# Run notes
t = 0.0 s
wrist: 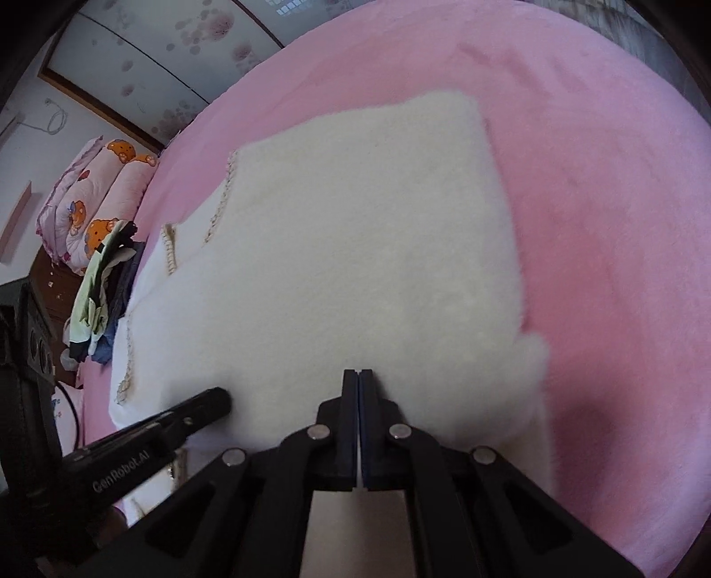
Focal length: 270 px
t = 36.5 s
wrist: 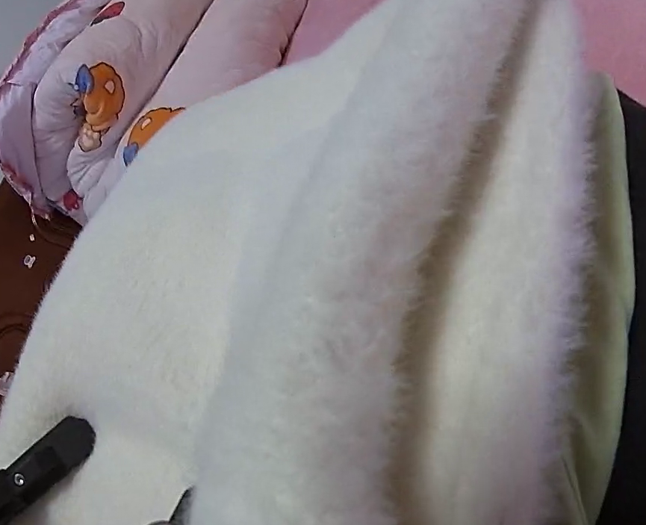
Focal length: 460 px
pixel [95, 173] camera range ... 85.8 centimetres.
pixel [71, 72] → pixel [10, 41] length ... 79.7 centimetres.
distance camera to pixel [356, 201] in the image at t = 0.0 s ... 15.0 centimetres.
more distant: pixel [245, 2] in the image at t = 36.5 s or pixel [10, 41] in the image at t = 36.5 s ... Pixel [10, 41] in the image at t = 36.5 s.
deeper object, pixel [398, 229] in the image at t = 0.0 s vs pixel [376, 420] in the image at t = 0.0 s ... Pixel [398, 229] in the image at t = 0.0 s.
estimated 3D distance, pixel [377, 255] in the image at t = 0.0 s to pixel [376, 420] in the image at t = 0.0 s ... 7.9 centimetres.
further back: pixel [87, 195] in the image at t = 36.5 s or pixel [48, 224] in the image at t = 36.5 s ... Pixel [48, 224] in the image at t = 36.5 s.
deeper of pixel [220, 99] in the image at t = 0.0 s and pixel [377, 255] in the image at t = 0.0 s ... Pixel [220, 99] in the image at t = 0.0 s.
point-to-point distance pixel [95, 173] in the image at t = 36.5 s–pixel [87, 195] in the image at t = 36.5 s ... 5.6 centimetres.
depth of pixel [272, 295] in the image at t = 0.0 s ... 16.1 centimetres.
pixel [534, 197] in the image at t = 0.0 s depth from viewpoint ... 10.4 centimetres.
